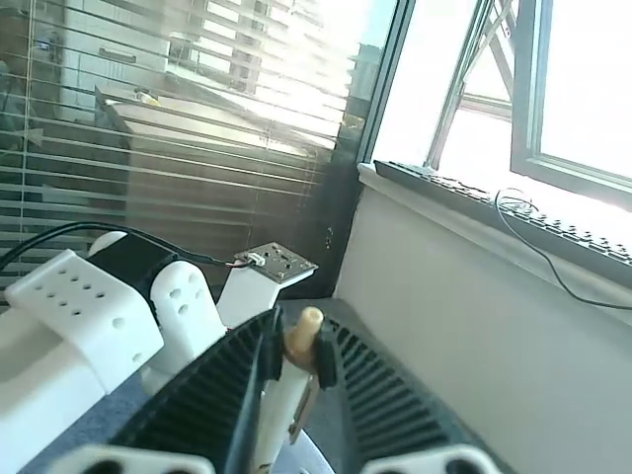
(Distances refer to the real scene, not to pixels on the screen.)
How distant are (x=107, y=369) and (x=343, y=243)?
0.693 meters

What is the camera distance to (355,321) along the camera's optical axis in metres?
0.806

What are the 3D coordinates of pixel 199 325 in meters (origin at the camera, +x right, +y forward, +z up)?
(-0.062, 0.216, -0.043)

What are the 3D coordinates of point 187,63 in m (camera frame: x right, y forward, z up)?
(-0.197, 0.629, 0.245)

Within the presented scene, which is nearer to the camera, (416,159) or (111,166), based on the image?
(111,166)

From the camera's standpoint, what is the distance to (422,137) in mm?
863

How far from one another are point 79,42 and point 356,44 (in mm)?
417

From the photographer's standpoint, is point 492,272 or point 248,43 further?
point 248,43

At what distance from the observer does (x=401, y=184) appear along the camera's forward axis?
685mm

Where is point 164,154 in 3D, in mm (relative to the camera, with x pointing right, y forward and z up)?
(-242, 662, 123)

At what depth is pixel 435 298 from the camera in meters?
0.666

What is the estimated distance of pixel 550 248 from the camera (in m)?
0.490

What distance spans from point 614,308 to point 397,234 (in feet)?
1.158

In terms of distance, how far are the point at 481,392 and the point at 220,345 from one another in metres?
0.572

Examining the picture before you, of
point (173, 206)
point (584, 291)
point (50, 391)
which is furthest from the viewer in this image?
point (173, 206)

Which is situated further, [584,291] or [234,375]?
[584,291]

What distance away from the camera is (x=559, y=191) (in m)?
0.922

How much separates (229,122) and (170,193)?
0.142 metres

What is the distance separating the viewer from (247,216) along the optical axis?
772mm

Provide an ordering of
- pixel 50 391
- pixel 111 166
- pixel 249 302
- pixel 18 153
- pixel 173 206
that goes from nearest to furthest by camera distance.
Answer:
1. pixel 50 391
2. pixel 249 302
3. pixel 18 153
4. pixel 111 166
5. pixel 173 206

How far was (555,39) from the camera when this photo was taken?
849mm

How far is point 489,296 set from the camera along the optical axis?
0.588m

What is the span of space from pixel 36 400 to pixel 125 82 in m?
0.545
